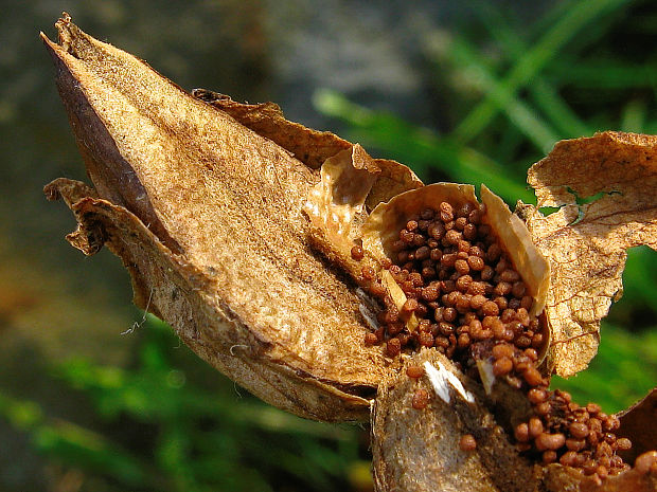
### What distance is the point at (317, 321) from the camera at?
47 millimetres

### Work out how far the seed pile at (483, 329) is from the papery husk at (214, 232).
13 millimetres

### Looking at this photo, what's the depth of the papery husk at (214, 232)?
46 millimetres

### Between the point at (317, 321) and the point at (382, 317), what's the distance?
3 millimetres

